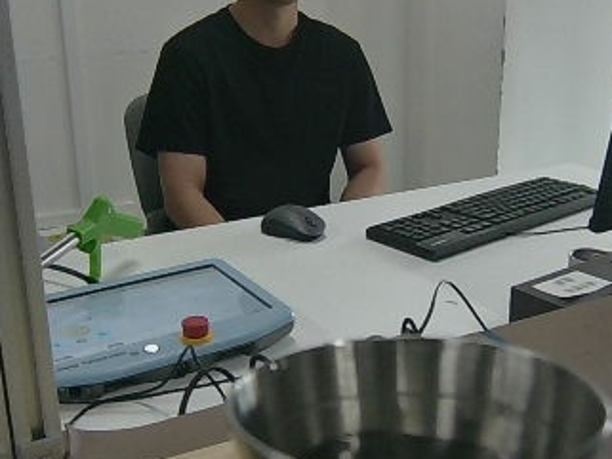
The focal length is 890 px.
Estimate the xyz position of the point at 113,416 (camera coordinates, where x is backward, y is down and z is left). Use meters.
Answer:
(-0.840, 0.175, 0.180)

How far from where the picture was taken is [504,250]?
1266 millimetres

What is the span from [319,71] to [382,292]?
2.550 feet

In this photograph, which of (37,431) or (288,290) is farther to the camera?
(288,290)

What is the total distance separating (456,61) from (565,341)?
180.0cm

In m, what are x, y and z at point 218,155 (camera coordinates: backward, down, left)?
(-1.726, -0.144, 0.170)

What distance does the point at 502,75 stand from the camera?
232.0 cm

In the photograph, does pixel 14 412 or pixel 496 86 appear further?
pixel 496 86

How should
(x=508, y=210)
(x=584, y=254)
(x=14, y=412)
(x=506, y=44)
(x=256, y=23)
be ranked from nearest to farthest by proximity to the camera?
(x=14, y=412) → (x=584, y=254) → (x=508, y=210) → (x=256, y=23) → (x=506, y=44)

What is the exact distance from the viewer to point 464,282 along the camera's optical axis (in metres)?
1.151

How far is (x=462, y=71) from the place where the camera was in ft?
8.003

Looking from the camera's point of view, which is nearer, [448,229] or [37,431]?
[37,431]

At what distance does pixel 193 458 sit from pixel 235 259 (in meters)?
0.690

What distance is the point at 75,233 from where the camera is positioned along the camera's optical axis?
3.568 ft

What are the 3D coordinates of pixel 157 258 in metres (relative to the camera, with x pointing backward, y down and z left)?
(-1.257, 0.040, 0.209)

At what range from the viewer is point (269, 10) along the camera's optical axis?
170.4 centimetres

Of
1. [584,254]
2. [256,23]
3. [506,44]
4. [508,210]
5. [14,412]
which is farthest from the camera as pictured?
[506,44]

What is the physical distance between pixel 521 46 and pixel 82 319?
166.5 cm

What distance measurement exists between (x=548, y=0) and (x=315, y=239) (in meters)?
1.339

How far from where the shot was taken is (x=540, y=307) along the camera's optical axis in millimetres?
936

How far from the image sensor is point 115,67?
2.503 meters

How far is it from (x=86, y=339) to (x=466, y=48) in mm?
1721

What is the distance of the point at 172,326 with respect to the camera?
3.186 feet
